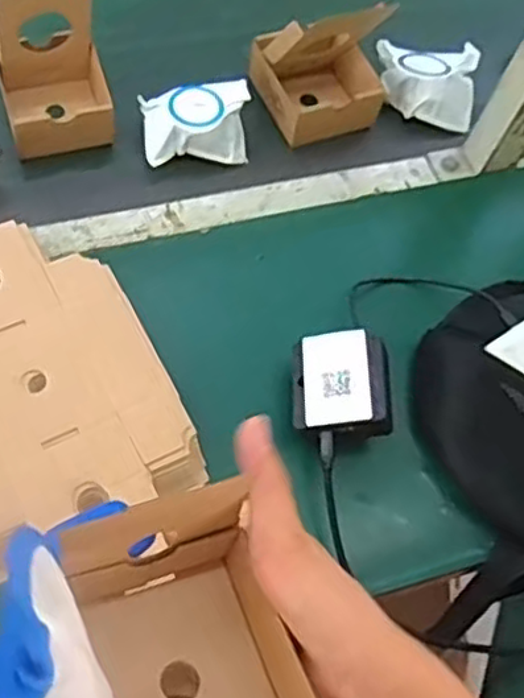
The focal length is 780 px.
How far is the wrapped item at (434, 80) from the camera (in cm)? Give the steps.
Endpoints: (376, 54), (481, 54)
Actual size ≈ 10.9 cm
Size in pixels = 481 − 376 = 105 px
Depth = focal length × actual size / size in pixels = 780 × 10.9 / 105 = 81.0 cm
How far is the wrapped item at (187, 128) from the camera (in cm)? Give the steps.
Endpoints: (138, 100), (250, 100)
Actual size ≈ 11.3 cm
Size in pixels = 250 − 138 = 112 px
Depth = focal length × actual size / size in pixels = 780 × 11.3 / 112 = 78.7 cm
